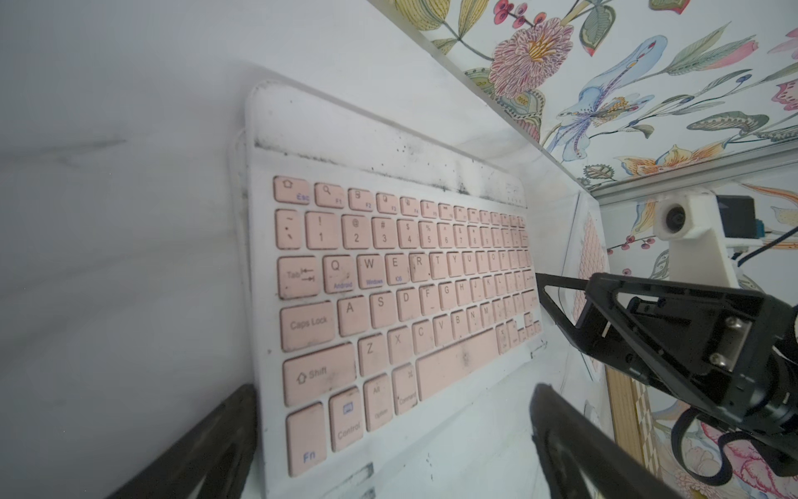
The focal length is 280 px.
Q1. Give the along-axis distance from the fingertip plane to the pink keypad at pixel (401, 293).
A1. about 0.054 m

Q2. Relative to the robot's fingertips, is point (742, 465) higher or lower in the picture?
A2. lower

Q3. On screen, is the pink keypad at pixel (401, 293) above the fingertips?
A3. yes

